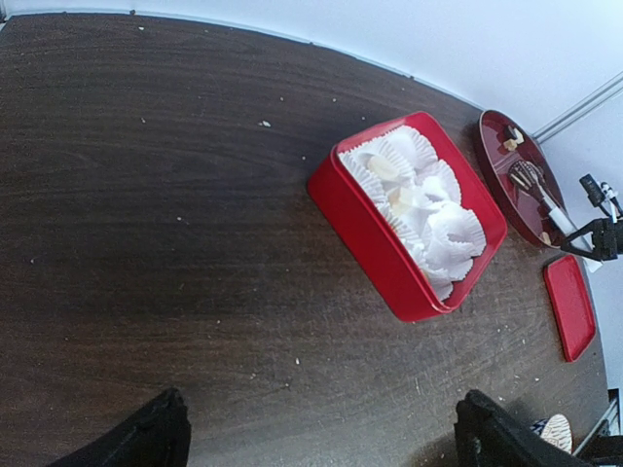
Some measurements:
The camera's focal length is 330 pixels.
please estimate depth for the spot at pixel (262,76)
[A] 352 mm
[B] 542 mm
A
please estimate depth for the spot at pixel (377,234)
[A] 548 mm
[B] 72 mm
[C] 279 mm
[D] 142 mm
C
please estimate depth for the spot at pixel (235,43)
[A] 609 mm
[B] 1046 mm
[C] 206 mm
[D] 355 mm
D
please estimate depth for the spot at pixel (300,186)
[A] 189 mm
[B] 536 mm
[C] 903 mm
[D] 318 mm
D
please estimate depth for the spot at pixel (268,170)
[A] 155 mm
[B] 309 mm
B
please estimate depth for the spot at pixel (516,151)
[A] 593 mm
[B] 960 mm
A
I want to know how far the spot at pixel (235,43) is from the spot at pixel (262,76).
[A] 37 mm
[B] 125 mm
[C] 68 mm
C
